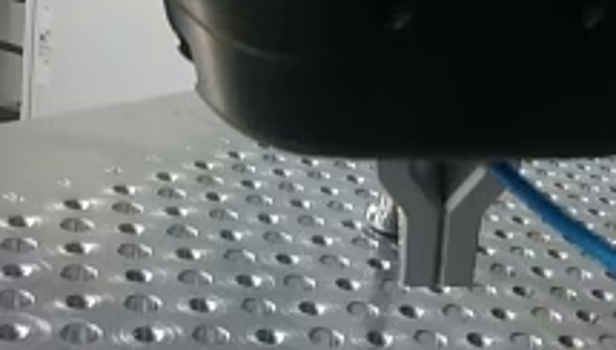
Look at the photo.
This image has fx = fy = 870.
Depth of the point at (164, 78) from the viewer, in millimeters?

roughly 1524mm

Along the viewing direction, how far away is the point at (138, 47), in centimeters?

roughly 153.8cm

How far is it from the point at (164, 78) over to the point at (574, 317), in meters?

roughly 1.332m

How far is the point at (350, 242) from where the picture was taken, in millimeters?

roughly 269mm

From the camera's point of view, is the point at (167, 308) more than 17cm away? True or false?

true

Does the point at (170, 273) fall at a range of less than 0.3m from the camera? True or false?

true

